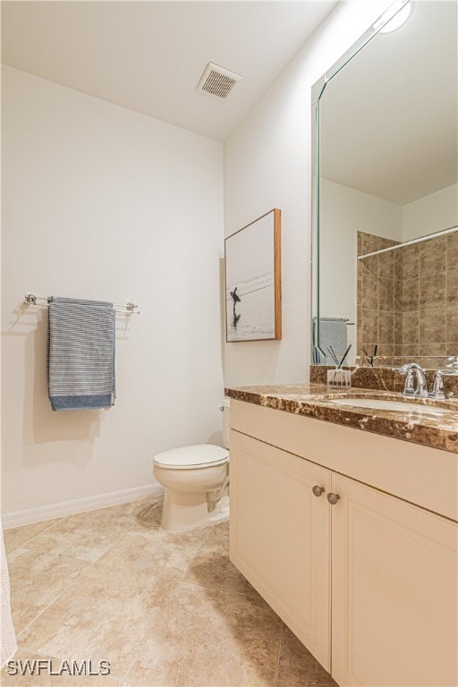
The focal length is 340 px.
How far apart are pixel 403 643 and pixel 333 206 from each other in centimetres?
154

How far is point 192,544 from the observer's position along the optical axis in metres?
1.63

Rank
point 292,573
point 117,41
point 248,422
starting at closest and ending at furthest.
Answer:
1. point 292,573
2. point 248,422
3. point 117,41

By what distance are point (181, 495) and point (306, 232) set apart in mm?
1505

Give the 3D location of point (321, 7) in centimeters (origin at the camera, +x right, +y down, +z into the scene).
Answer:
(42, -153, 154)

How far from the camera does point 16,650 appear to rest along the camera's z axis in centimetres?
104

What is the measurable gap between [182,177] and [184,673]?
8.26 feet

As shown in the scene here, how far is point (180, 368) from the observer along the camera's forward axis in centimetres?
232

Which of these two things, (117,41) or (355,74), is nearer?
(355,74)

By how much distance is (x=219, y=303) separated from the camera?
2.48 m

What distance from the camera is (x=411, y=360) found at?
1257 millimetres

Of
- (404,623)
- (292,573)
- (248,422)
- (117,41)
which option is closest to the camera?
(404,623)

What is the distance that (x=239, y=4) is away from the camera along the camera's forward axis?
4.98 ft

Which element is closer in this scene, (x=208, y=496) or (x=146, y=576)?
(x=146, y=576)

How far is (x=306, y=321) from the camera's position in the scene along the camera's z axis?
1.71m

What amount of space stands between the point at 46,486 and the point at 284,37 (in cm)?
267

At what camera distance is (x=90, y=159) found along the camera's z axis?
2.05m

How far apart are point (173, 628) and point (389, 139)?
1.96 meters

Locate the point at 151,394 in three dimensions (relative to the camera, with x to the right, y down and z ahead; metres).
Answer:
(-0.51, 0.33, 2.22)

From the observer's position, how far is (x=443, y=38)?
1143mm

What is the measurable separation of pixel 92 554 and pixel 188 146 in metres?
2.52

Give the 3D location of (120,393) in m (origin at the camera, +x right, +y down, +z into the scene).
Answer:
(-0.68, 0.31, 2.12)

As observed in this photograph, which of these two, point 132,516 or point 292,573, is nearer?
point 292,573
